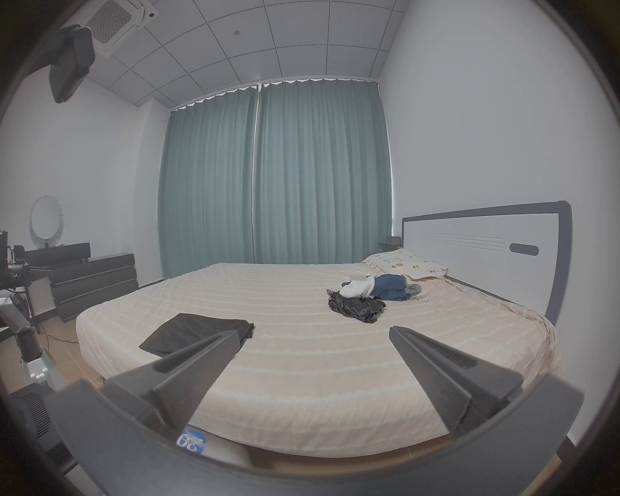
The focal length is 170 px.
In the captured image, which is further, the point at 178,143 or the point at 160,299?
the point at 178,143

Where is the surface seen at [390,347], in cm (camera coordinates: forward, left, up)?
(41.1, -23.4, -28.6)

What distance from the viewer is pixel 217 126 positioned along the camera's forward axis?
1838 millimetres

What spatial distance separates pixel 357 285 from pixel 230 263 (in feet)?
4.761

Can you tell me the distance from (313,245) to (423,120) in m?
1.688

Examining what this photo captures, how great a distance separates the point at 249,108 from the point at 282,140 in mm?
756

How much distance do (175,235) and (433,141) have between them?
10.359ft

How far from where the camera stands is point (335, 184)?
1.882 m

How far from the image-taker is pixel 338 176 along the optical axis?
187.0 cm

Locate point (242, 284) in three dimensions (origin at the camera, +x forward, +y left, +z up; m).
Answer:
(1.028, 0.429, -0.235)

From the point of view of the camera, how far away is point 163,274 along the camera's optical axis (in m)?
2.115

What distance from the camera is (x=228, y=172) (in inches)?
75.13

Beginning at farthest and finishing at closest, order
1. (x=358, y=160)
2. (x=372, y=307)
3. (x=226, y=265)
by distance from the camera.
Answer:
(x=358, y=160), (x=226, y=265), (x=372, y=307)

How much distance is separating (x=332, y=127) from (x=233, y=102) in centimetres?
149.1

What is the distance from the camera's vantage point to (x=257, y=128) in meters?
1.819

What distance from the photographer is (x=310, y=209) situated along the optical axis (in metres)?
1.930

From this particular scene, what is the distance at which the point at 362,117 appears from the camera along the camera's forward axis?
175.8cm

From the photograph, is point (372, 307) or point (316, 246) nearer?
point (372, 307)

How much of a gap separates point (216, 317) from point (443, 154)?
166.4 cm

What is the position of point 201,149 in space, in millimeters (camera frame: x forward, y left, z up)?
(1884, 1524, 1394)

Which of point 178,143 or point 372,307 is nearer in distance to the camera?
point 372,307

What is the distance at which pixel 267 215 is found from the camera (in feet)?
6.412

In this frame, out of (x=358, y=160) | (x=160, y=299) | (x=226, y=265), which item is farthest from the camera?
(x=358, y=160)
